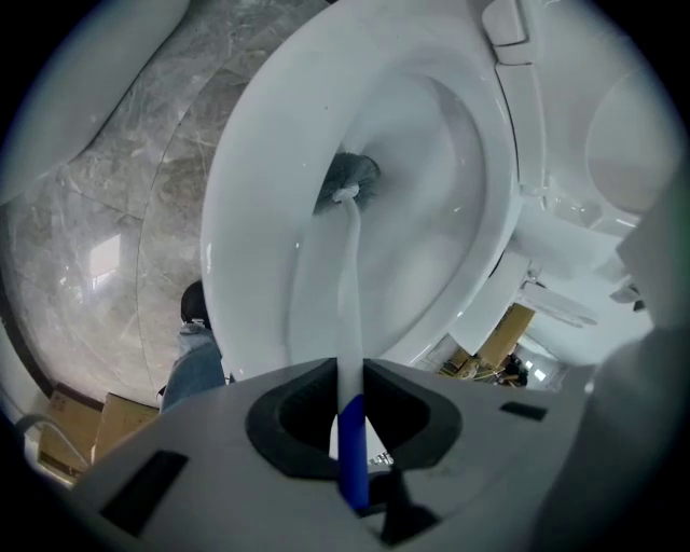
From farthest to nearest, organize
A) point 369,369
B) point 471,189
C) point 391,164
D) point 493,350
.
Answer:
point 493,350 > point 391,164 > point 471,189 > point 369,369

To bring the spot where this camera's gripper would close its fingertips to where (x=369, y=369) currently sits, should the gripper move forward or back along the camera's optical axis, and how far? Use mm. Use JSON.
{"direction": "back", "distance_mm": 22}

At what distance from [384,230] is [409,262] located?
0.080 m

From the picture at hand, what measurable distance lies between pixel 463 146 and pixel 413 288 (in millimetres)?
257

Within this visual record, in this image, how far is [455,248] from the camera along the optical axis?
0.262 meters

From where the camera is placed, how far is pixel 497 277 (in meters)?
0.717

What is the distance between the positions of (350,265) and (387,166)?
0.282 metres

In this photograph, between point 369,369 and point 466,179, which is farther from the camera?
point 466,179

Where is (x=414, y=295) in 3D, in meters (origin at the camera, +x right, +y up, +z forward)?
(0.121, -0.035, 0.284)

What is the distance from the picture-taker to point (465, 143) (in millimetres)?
174

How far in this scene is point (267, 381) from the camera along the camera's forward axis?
0.066 m

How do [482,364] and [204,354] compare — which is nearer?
[204,354]

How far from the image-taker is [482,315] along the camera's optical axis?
29.91 inches

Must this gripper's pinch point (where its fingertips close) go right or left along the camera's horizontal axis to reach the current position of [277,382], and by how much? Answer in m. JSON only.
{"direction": "left", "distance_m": 0.042}

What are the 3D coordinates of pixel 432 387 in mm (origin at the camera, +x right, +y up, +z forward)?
(38, -50, 61)

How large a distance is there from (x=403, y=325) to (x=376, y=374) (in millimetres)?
209

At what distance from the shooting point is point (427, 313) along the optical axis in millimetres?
256

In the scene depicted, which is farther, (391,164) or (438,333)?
(391,164)

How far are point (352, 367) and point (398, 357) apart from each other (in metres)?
0.179

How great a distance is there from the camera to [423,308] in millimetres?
266

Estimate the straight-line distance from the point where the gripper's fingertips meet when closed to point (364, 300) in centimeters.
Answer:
19.8

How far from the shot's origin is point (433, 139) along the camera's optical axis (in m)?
0.202

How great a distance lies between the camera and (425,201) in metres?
0.287

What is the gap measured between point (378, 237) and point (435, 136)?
206mm

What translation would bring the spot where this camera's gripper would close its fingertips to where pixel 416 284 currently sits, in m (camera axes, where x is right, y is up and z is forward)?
(0.119, 0.040, 0.179)

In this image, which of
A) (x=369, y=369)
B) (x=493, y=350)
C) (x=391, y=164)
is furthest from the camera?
(x=493, y=350)

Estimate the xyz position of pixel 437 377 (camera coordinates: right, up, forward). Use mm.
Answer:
(44, -50, 67)
